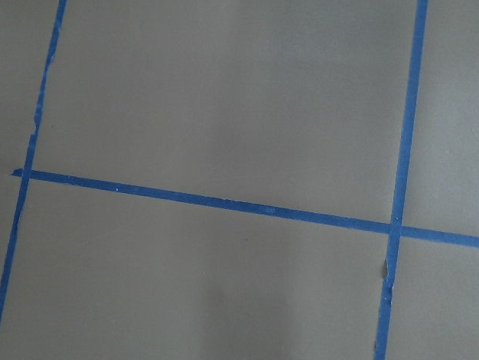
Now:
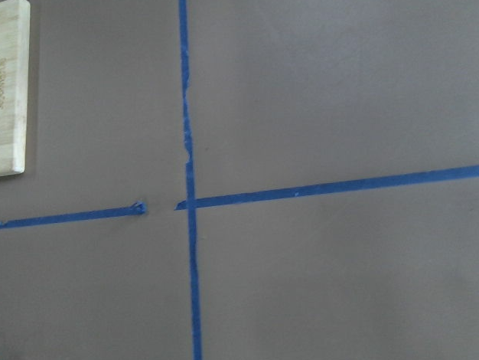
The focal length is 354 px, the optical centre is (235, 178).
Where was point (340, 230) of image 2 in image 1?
[142, 230]
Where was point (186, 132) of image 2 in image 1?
[38, 106]
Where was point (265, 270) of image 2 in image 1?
[73, 248]
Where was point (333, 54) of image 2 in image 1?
[182, 73]
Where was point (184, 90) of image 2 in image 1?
[47, 64]
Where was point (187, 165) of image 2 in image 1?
[31, 136]
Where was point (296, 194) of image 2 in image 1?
[116, 190]
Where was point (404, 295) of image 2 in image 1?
[176, 295]
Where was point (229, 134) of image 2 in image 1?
[75, 118]
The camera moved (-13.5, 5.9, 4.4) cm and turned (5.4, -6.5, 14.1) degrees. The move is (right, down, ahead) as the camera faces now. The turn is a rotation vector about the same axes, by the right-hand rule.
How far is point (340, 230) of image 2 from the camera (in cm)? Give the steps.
In image 1: (142, 230)
Lens distortion: small
With the camera's turn undone = (142, 230) rotated by (-5.4, 6.5, -14.1) degrees = (201, 279)
Disparity in x = 201 - 340 = -139 px
Pixels from centre = 201 - 235 = -34 px
Depth = (focal length * move right - pixels from centre * move ahead) / disparity = (354 * (-13.5) - (-34) * 4.4) / (-139) = (-4779 - (-149.6)) / (-139) = -4629.4 / (-139) = 33.3 cm
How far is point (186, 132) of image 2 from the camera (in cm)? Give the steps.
In image 1: (38, 106)
Lens distortion: small
With the camera's turn undone = (38, 106) rotated by (-5.4, 6.5, -14.1) degrees = (82, 185)
Disparity in x = 82 - 186 = -104 px
Pixels from centre = 82 - 235 = -153 px
Depth = (focal length * move right - pixels from centre * move ahead) / disparity = (354 * (-13.5) - (-153) * 4.4) / (-104) = (-4779 - (-673.2)) / (-104) = -4105.8 / (-104) = 39.5 cm
